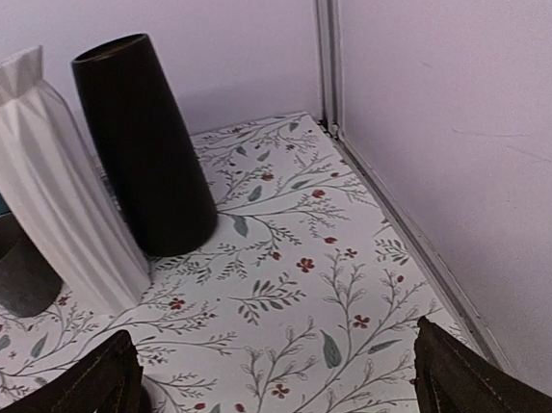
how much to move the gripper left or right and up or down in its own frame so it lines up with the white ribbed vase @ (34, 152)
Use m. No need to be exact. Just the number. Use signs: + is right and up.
[-0.16, 0.03]

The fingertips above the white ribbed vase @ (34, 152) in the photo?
no

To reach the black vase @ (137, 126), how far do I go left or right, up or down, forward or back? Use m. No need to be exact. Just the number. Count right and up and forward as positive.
[-0.11, 0.02, 0.18]

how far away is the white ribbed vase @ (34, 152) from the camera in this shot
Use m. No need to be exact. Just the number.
0.17

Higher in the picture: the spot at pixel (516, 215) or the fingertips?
the spot at pixel (516, 215)

